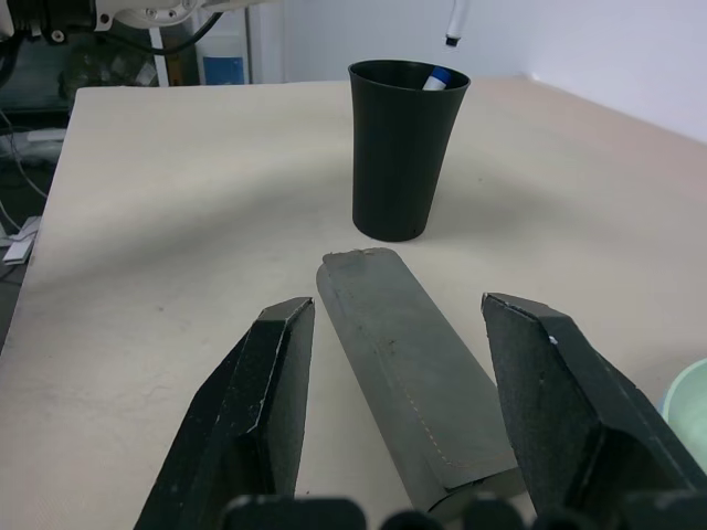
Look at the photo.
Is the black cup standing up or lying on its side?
The black cup is standing upright.
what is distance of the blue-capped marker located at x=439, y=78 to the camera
roughly 12.3 inches
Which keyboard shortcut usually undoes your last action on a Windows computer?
Ctrl+Z
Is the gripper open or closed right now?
It's open
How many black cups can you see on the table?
Just one
